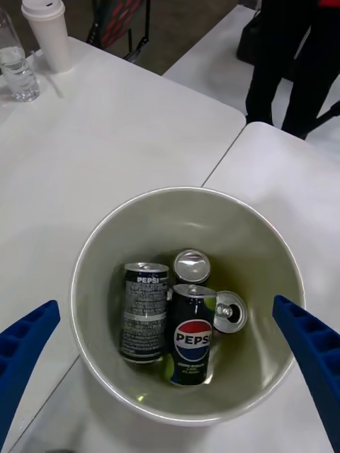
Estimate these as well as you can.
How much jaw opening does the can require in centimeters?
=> 4.8cm
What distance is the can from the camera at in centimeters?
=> 36.1cm
